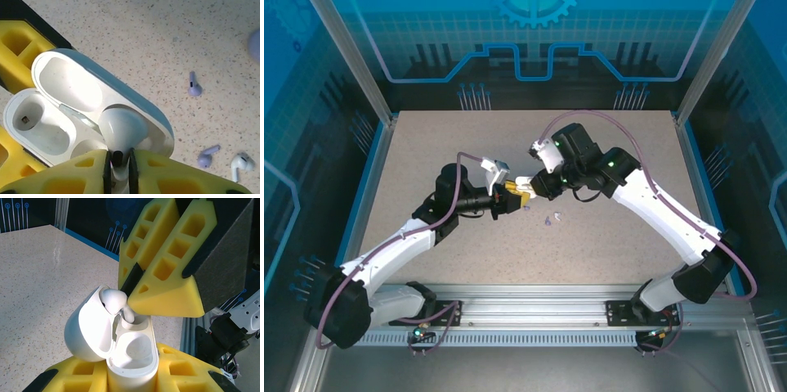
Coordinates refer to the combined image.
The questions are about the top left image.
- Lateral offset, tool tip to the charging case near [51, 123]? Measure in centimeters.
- 2.8 centimeters left.
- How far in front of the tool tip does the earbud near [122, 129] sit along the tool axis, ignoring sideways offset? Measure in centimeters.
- 0.6 centimeters.
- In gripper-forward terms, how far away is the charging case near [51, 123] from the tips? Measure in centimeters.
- 1.8 centimeters.
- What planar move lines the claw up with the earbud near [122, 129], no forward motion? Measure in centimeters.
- 0.1 centimeters right / 0.9 centimeters up.
